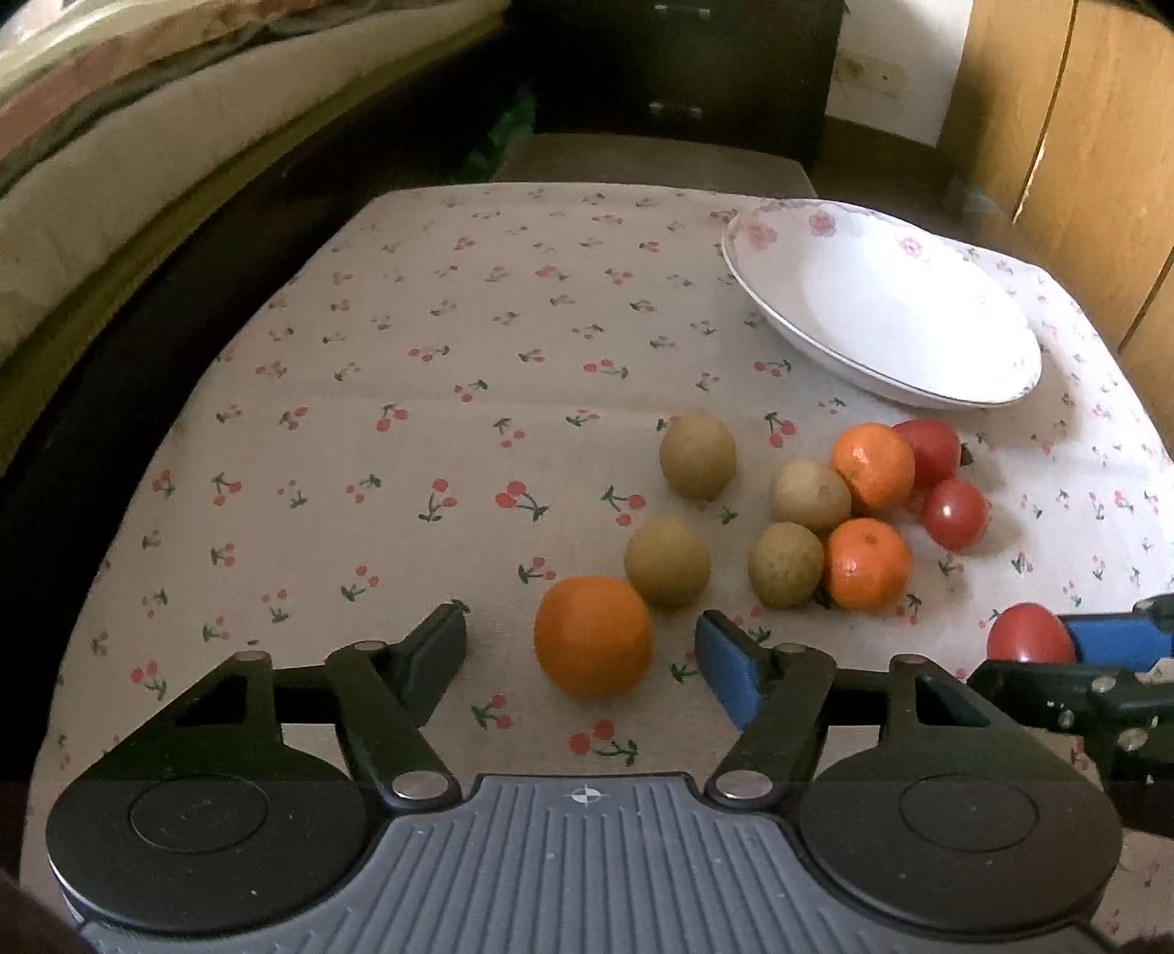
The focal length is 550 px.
> Is less or more of the white plate at (862, 289) found on the photo's right half than on its left half?
more
> Should a rope on the white plate at (862, 289) be pulled rightwards to centre it in the frame?
no
